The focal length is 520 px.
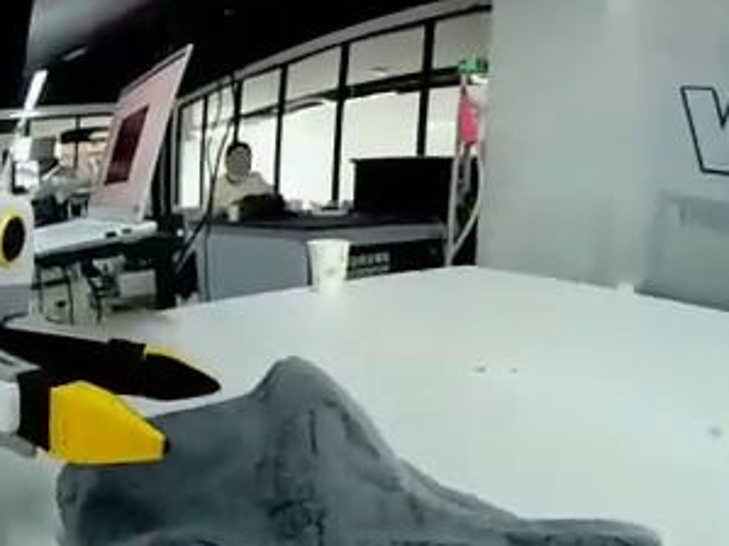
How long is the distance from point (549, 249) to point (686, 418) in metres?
2.280

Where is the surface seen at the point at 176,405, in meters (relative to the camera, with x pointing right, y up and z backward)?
(-0.158, -0.103, -0.396)

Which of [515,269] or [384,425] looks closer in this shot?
[384,425]

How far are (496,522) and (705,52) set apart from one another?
9.056 feet

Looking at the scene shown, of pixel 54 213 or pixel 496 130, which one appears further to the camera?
pixel 54 213

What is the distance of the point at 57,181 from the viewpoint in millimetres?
4305

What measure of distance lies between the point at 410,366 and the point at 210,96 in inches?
234.50

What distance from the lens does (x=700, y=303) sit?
1.538m

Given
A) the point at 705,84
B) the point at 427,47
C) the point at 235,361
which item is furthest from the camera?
the point at 427,47

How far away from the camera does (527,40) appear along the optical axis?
8.188ft

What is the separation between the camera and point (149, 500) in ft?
0.603

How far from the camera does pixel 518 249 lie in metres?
2.645

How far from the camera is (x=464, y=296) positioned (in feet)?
2.783

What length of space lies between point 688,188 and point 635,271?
529 mm

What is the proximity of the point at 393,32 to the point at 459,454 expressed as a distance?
171.02 inches

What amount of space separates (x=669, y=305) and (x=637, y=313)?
5.58 inches

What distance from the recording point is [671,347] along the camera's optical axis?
22.20 inches

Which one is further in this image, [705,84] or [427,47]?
[427,47]

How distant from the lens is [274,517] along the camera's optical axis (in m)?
0.174

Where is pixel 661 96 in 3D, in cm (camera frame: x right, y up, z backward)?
(146.8, 97.2, -223.1)

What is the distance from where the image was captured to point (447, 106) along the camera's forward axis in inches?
146.31

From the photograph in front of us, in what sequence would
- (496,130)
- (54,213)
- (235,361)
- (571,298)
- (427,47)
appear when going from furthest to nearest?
1. (54,213)
2. (427,47)
3. (496,130)
4. (571,298)
5. (235,361)

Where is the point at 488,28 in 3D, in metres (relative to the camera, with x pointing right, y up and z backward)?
(0.819, 1.824, -3.403)
